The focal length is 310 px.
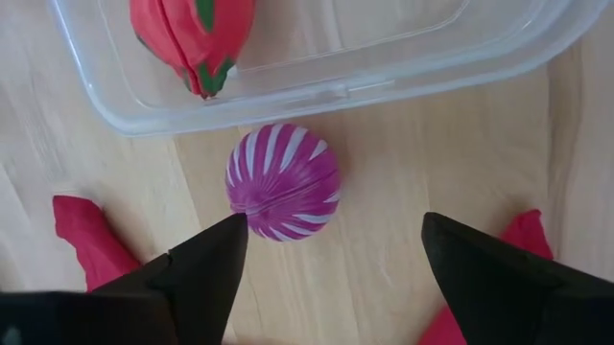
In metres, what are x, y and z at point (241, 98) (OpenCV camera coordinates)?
(-0.036, -0.041, 0.163)

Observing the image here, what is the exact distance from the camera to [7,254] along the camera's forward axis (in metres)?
0.308

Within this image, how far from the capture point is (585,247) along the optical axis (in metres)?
0.130

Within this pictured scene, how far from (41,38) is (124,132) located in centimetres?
8.1

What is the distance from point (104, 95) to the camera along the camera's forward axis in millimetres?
197

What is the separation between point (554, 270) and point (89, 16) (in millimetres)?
243

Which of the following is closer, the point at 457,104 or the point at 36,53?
the point at 457,104

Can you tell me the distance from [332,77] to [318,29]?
0.071ft

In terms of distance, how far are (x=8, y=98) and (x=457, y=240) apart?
0.312 metres

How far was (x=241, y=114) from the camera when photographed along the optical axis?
0.166 m

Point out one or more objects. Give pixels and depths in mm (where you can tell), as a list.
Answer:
- purple-and-white striped ball (283, 182): 123 mm
- clear rectangular tupperware (403, 67)

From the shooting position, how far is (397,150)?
5.65 inches

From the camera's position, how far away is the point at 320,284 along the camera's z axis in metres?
0.185

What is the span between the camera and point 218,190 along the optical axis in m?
0.189

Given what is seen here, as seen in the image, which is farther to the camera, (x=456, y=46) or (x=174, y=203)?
(x=174, y=203)

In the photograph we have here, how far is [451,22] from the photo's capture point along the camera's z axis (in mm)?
120

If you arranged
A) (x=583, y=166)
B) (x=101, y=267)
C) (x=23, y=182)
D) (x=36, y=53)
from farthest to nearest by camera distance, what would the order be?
(x=23, y=182) → (x=101, y=267) → (x=36, y=53) → (x=583, y=166)

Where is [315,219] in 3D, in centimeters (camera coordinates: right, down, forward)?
(0.2, 1.9, 13.2)
